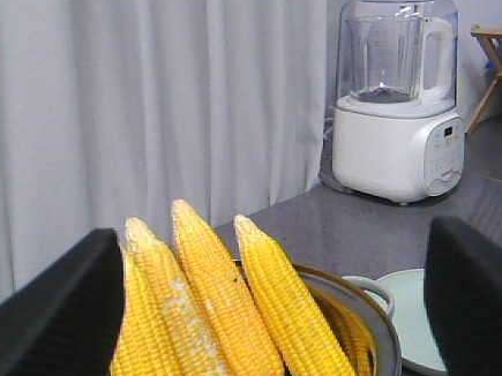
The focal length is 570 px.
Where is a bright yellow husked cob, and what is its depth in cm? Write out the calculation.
Pixel: (195, 343)
Endpoints: (166, 323), (198, 309)
Size in the image = sqrt((198 - 166)**2 + (323 - 309)**2) = 35 px
Physical size ~ 2.9 cm
Depth = focal length * physical size / size in the image = 570 * 2.9 / 35 = 47.2 cm
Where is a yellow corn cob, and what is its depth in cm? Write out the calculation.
Pixel: (321, 369)
Endpoints: (266, 326), (315, 301)
Size in the image = sqrt((315 - 266)**2 + (326 - 301)**2) = 55 px
Physical size ~ 4.7 cm
Depth = focal length * physical size / size in the image = 570 * 4.7 / 55 = 48.7 cm
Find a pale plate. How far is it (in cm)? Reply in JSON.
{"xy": [420, 355], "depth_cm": 61.5}
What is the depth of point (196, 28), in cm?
85.4
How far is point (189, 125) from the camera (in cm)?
88.9
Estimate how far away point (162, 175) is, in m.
0.847
